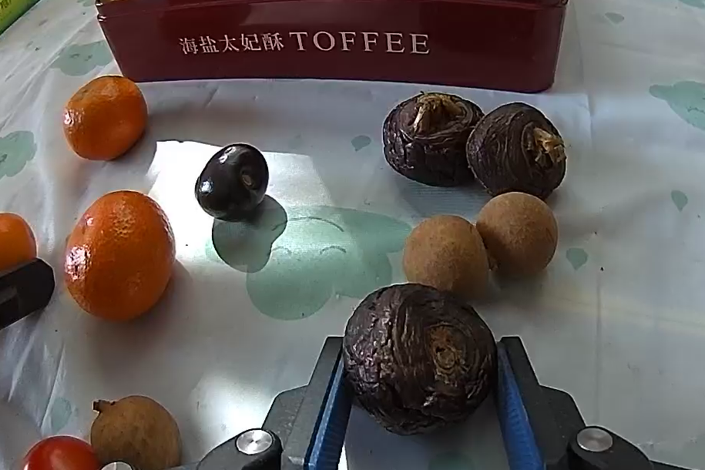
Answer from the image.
(1) In pixel coordinates with the origin at the top-left and y increasing downward, which has the larger y value: the dark cherry at (233, 182) or the red tomato at (58, 467)?
Solution: the red tomato
(2) If the big wrinkled dark fruit at (515, 150) slides right in the image, does the sideways gap between it and the red tomato at (58, 467) get smaller?
Solution: no
(3) If this shot were displayed mirrored, like a selfie preview, is the big wrinkled dark fruit at (515, 150) on the right or left of the red tomato at (58, 467)?
Solution: left
(4) With pixel rows counted downward from the top edge, which has the smaller row number, the red tomato at (58, 467) or the big wrinkled dark fruit at (515, 150)?
Solution: the big wrinkled dark fruit
